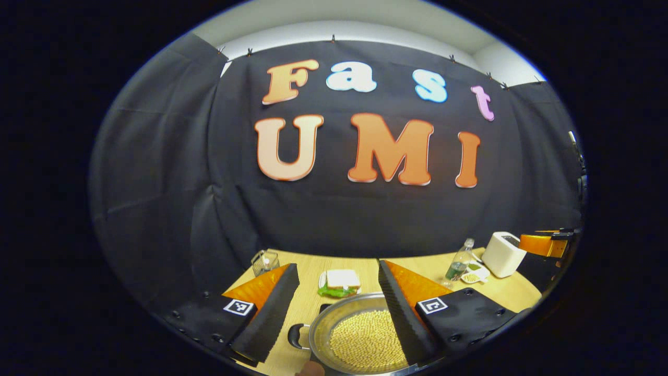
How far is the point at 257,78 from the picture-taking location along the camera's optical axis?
1.993 ft

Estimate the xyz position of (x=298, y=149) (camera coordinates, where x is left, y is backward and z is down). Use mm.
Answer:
(137, -634, -181)

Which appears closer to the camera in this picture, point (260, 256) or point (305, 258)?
point (260, 256)

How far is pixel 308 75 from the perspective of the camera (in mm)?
588

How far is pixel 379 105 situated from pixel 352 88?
0.145m

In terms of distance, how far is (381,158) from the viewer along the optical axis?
1.967ft

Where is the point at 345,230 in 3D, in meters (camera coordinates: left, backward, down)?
(-0.050, -0.672, 0.195)

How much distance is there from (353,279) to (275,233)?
423mm

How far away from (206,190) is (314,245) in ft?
1.862

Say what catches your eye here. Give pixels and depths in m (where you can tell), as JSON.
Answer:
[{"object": "steel pot", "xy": [365, 339]}, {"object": "induction cooktop", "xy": [324, 308]}, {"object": "glass jar", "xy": [264, 261]}, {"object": "sandwich", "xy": [338, 282], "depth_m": 0.443}]

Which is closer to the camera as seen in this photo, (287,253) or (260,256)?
(260,256)

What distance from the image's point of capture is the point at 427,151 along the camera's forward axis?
22.73 inches

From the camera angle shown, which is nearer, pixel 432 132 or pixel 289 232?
pixel 432 132

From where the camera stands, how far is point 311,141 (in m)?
0.619

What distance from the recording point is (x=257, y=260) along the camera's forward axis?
17.92 inches

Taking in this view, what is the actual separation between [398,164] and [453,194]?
0.313 m

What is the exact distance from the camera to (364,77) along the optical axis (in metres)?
0.566

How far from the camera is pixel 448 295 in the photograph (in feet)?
0.202
